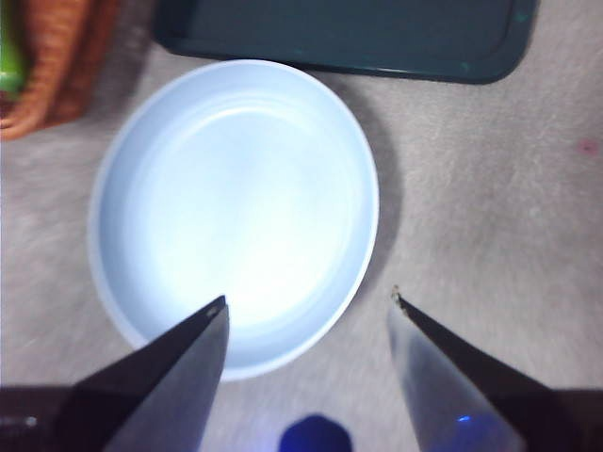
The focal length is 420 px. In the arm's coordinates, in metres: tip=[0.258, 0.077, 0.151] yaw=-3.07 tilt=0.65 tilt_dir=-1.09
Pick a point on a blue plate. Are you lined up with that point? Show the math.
Blue plate: pixel (187, 122)
Going straight down, the gripper lands at: (376, 323)
Offset right in the image ~ -0.136 m
Offset up in the image ~ 0.143 m
Image right, in the arm's axes = (cos(yaw), sin(yaw)) = (cos(-3.07), sin(-3.07)) = (-0.997, -0.072)
Image up, in the arm's axes = (-sin(yaw), cos(yaw)) = (0.072, -0.997)
Move = offset right * image right + offset up * image up = -0.136 * (-0.997, -0.072) + 0.143 * (0.072, -0.997) = (0.146, -0.133) m
Goal = tip + move = (0.258, 0.077) + (0.146, -0.133) = (0.404, -0.056) m
Length of the move = sqrt(0.146**2 + (-0.133)**2) = 0.197 m
Lined up (within 0.02 m)? 0.197 >= 0.02, so no
